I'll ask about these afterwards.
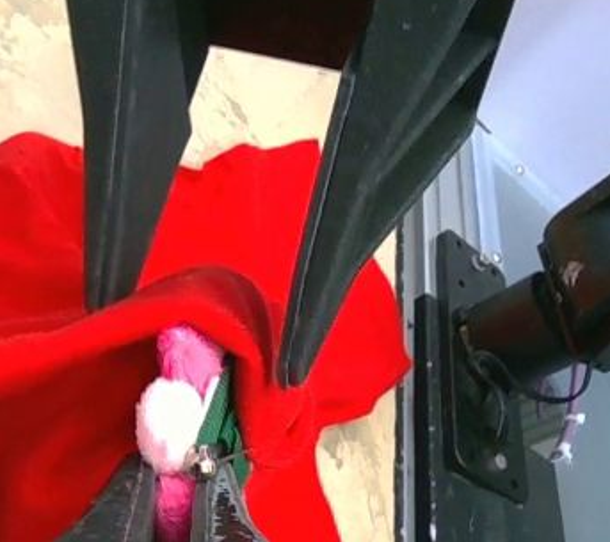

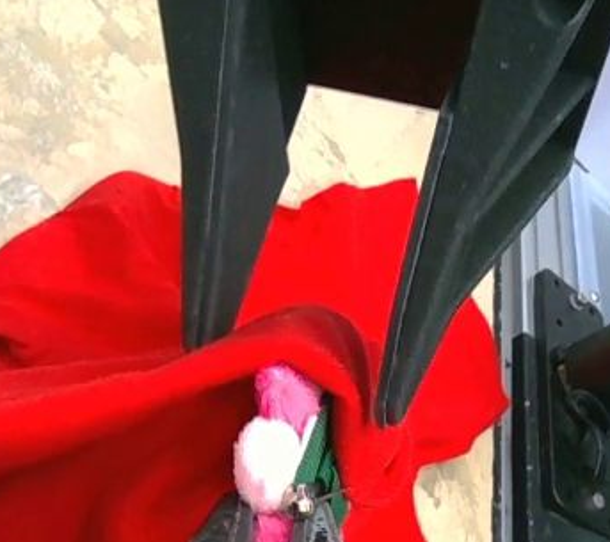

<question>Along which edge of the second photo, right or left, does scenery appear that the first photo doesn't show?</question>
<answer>Left</answer>
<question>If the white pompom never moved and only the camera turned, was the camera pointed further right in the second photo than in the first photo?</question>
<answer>No</answer>
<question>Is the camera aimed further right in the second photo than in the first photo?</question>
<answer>No</answer>
